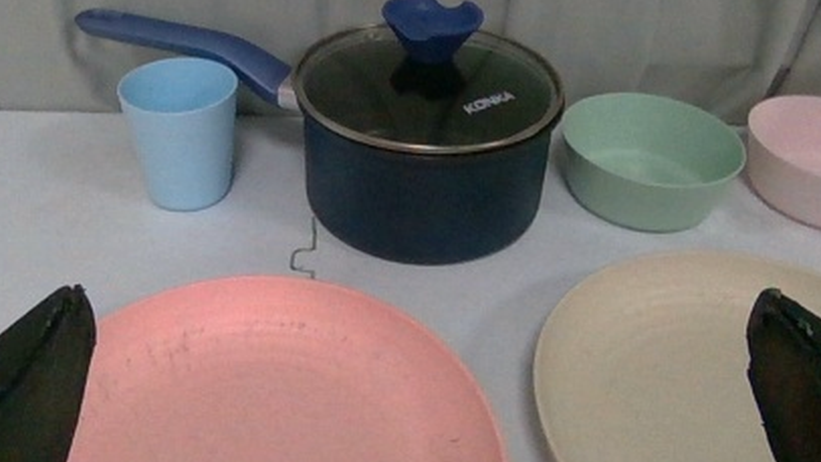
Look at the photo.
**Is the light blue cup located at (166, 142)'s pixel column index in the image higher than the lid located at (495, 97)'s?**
no

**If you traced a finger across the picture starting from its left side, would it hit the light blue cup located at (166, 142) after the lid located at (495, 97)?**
no

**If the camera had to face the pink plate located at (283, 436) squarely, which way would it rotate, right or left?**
left

